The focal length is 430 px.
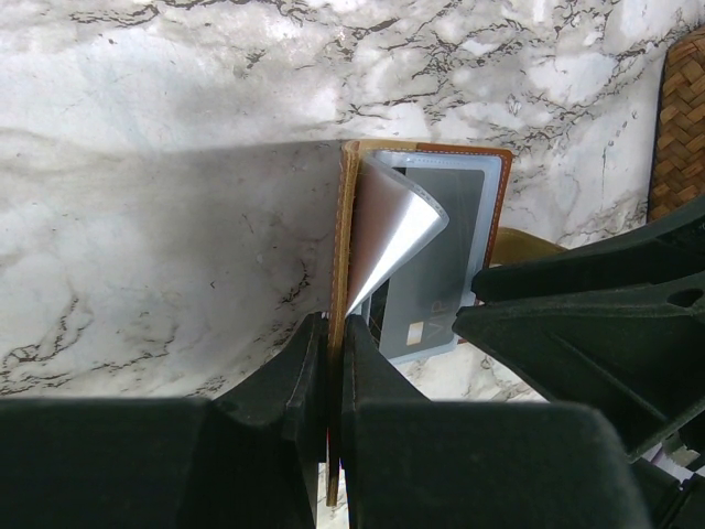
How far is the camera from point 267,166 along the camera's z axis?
150 millimetres

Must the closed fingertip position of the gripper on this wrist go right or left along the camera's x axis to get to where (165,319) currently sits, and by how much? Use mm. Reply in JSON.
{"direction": "left", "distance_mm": 59}

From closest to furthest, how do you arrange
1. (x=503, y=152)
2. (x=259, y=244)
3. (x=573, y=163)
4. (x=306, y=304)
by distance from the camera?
(x=259, y=244), (x=306, y=304), (x=503, y=152), (x=573, y=163)

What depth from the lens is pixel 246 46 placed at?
0.133 m

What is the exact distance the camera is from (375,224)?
0.130 metres

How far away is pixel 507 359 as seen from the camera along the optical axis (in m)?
0.176

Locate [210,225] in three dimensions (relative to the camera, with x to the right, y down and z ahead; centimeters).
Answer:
(-4.9, -1.5, 14.6)

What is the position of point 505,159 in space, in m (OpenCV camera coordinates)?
(0.068, -0.051, 0.197)

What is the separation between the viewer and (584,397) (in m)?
0.166

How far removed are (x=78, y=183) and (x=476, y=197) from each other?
0.148 metres

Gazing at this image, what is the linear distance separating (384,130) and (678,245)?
12.3 centimetres

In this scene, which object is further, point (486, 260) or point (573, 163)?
point (573, 163)

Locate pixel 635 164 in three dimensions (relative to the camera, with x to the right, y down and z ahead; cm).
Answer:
(19.2, -7.3, 29.5)

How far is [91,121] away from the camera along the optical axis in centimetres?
11.8

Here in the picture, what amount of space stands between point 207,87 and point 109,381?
10.1 cm

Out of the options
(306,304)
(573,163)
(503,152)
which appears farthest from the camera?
(573,163)

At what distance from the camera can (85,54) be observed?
0.112m

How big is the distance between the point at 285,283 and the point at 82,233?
0.071 meters

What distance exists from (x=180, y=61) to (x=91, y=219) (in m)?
0.053

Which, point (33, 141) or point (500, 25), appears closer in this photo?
point (33, 141)

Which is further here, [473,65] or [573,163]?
[573,163]

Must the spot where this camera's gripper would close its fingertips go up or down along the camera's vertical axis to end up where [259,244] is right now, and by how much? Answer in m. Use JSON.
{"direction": "up", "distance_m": 0.028}

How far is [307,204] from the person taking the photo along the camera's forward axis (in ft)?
0.537

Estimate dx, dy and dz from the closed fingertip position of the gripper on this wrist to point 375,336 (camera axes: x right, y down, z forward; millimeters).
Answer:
(15, 10, 37)

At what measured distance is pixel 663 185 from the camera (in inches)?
12.08

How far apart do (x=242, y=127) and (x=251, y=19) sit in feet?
0.105

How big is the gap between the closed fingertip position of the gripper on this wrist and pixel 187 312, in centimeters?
5.3
